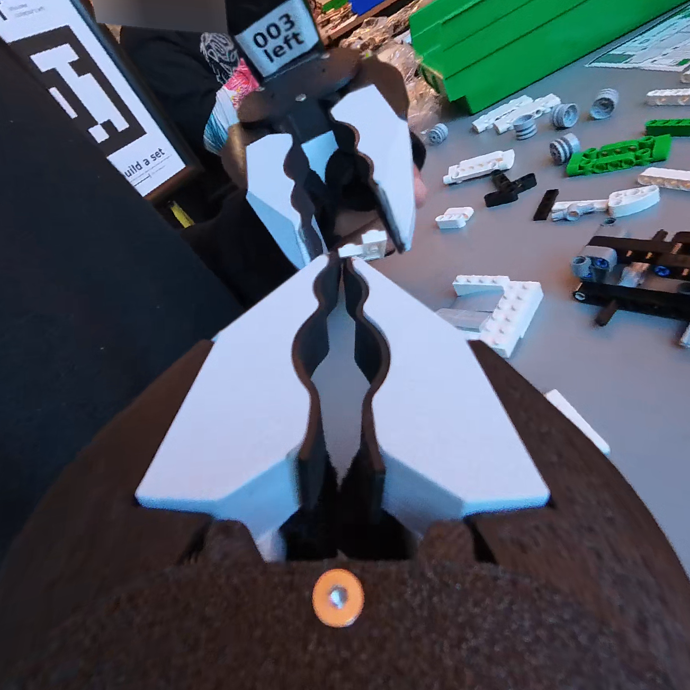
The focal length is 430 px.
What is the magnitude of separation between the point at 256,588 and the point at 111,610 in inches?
0.64

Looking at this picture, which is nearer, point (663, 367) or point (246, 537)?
point (246, 537)

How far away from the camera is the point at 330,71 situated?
0.208 m

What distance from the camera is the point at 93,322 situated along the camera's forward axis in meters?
0.217

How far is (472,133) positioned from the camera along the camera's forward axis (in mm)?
425

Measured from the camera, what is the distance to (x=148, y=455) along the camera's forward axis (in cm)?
7.3

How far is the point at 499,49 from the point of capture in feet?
1.345

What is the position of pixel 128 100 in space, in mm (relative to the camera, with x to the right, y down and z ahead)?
(-310, -352, 577)

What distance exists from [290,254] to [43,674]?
0.438ft

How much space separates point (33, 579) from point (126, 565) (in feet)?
0.038

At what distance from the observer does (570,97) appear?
37.5 centimetres

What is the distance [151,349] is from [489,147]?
34.2 centimetres

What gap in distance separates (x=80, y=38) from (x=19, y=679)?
0.727 metres

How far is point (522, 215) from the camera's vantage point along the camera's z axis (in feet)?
0.944

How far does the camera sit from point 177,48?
2.485 feet

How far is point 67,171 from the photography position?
23.0cm

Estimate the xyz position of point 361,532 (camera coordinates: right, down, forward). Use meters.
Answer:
(0.007, 0.078, 0.190)

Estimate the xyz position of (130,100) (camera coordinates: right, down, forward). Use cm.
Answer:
(-30.8, -35.3, 57.9)

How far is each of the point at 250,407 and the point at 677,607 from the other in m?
0.067
